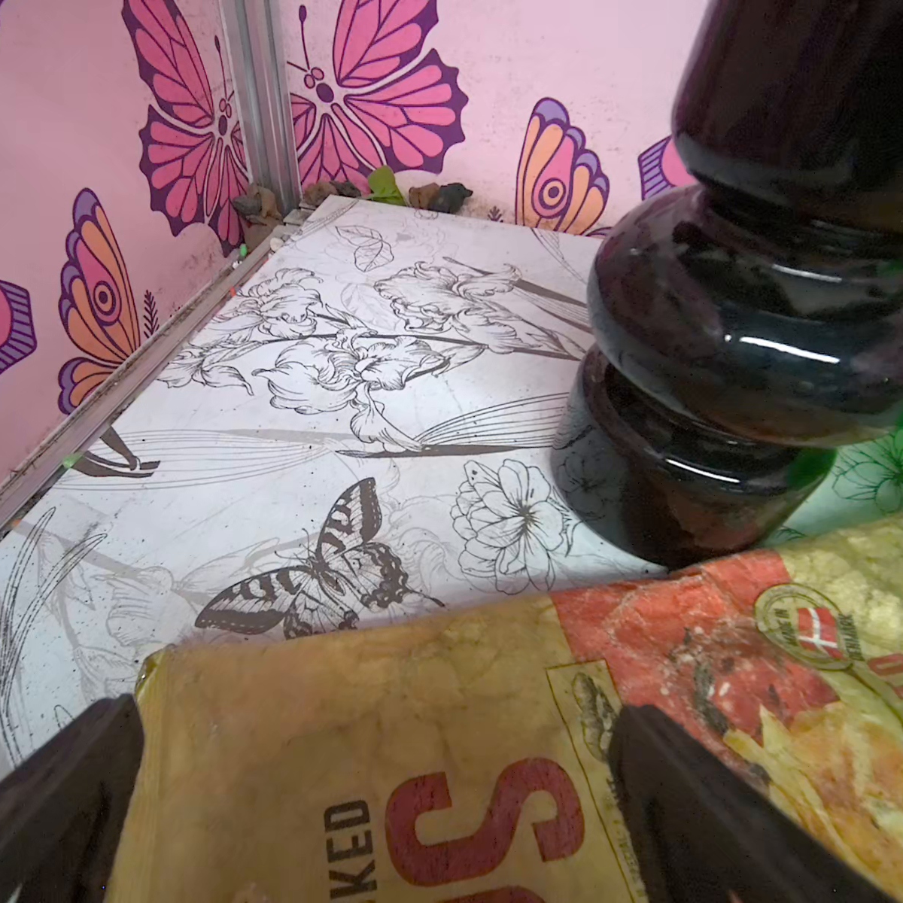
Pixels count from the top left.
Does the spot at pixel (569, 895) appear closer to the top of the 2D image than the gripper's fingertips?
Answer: No.
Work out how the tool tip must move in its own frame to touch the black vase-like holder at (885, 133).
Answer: 9.6 cm to the right, 9.4 cm up and 4.8 cm forward, relative to the hand.
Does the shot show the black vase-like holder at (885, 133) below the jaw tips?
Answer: No.
